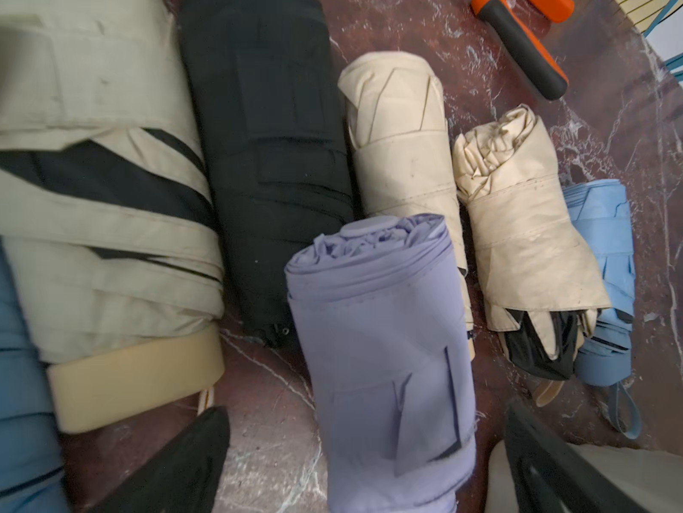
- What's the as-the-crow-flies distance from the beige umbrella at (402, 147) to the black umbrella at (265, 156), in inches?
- About 2.5 inches, straight-line.
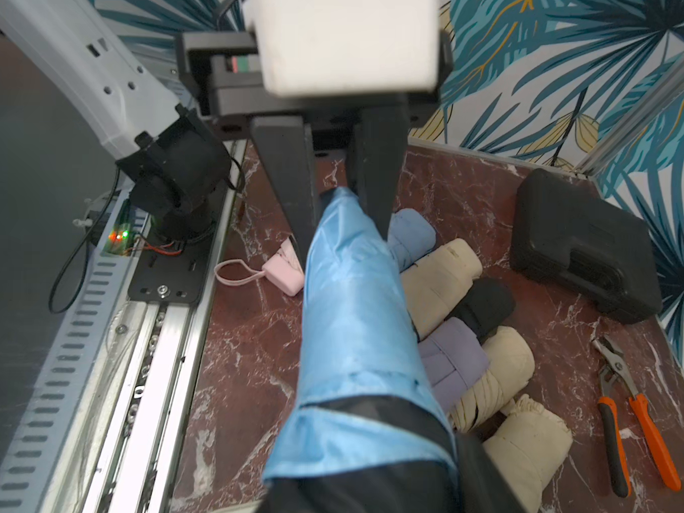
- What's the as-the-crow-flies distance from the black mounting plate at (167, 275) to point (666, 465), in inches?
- About 26.2 inches, straight-line.
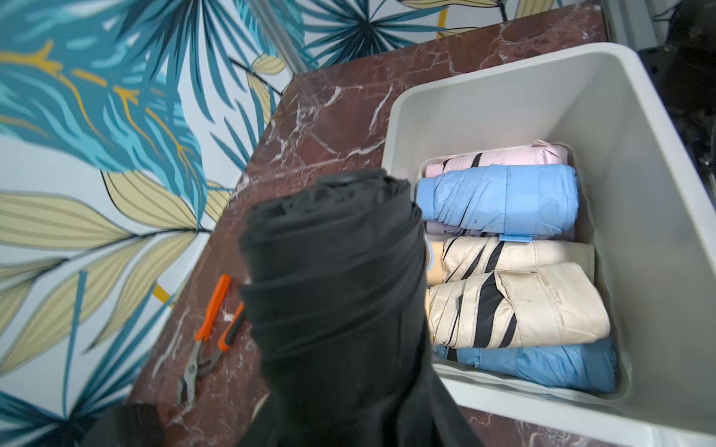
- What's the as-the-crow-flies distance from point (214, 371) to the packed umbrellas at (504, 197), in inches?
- About 18.8 inches, straight-line.
